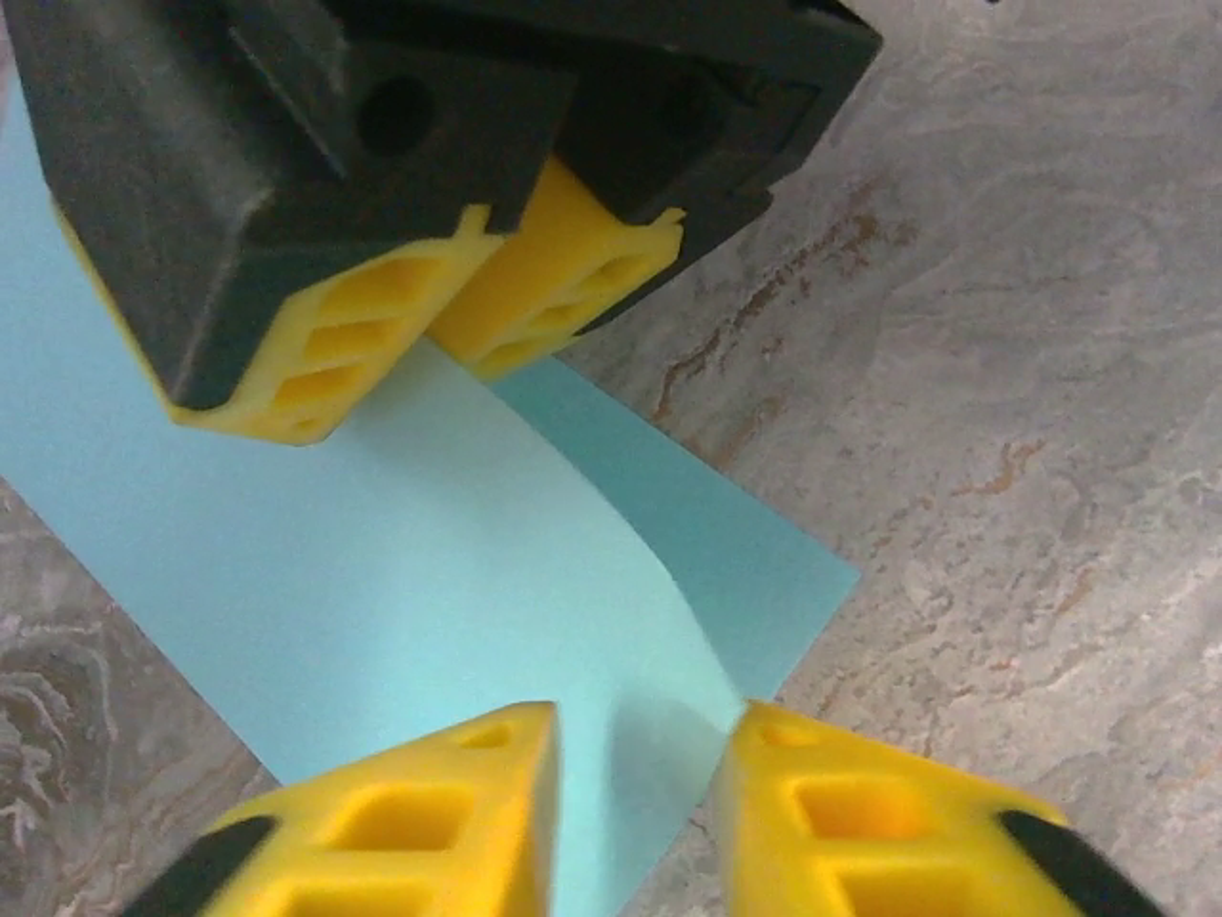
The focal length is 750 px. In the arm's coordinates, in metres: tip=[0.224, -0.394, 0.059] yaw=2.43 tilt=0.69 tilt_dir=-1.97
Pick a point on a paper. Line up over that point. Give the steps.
Paper: at (294, 553)
Spot straight below the gripper: (687, 705)
Error right in the picture ≈ -0.073 m
Error up in the picture ≈ 0.028 m
Picture right, in the arm's axes = (cos(yaw), sin(yaw)) = (cos(2.43), sin(2.43)) = (-0.757, 0.653)
Picture up, in the arm's axes = (-sin(yaw), cos(yaw)) = (-0.653, -0.757)
Move = error right · picture right + error up · picture up = -0.073 · (-0.757, 0.653) + 0.028 · (-0.653, -0.757) = (0.037, -0.069) m
New position = tip + move = (0.224, -0.394) + (0.037, -0.069) = (0.261, -0.463) m
Length of the move = √(0.037² + (-0.069)²) = 0.078 m
Lined up before the move (within 0.02 m)? 0.078 ≥ 0.02, so no
